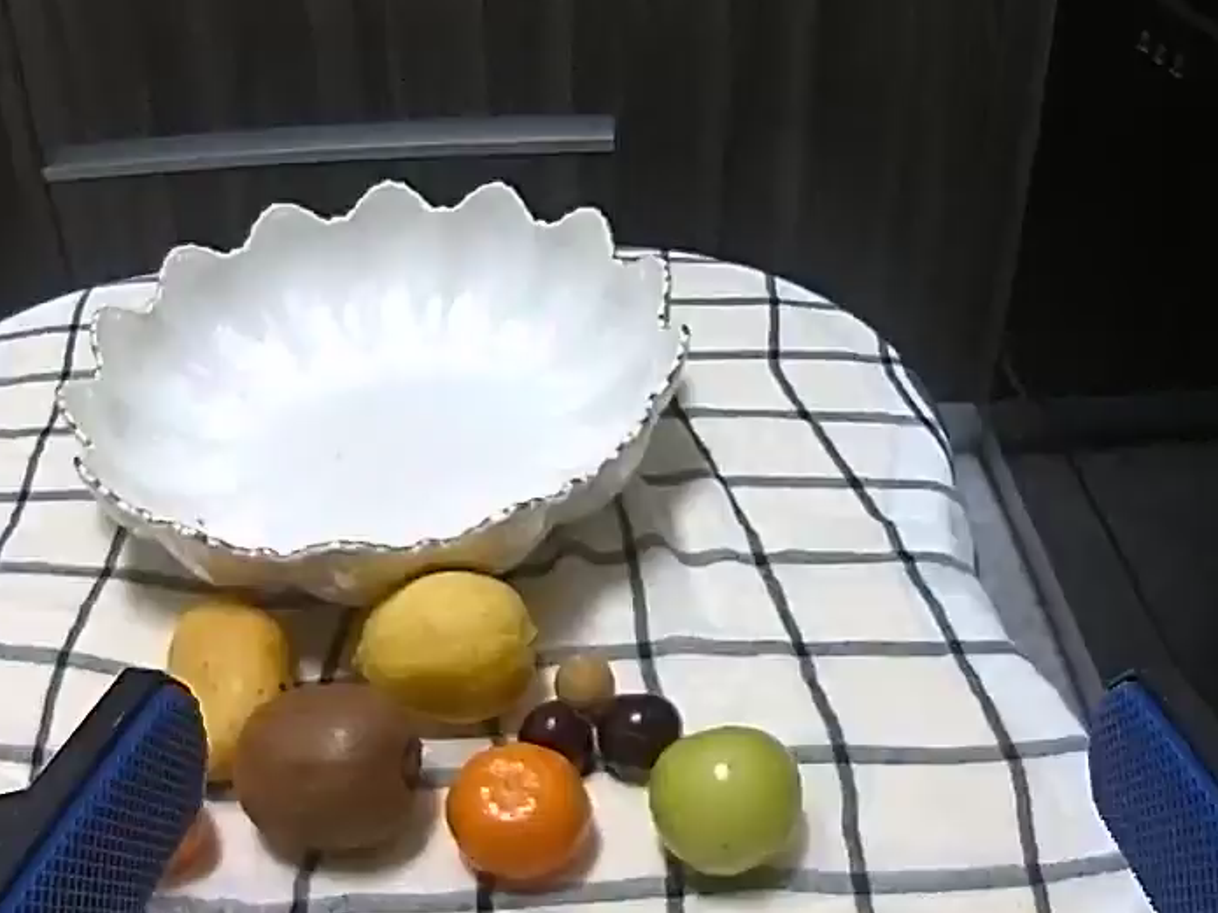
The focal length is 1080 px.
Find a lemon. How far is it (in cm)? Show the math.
Pixel: (449, 644)
Edges: (356, 648), (535, 648)
Span in the image = 535 - 356 = 179 px
True span ≈ 6.3 cm
Distance from the camera = focal length * true span / span in the image = 1080 * 6.3 / 179 = 38.0 cm
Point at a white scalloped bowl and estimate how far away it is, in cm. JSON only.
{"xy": [342, 407], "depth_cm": 52.9}
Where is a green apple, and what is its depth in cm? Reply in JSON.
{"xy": [721, 794], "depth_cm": 30.8}
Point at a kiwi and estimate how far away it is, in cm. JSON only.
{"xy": [332, 763], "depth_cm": 31.1}
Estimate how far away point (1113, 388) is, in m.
0.849
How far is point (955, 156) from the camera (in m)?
1.018
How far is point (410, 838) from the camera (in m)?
0.334
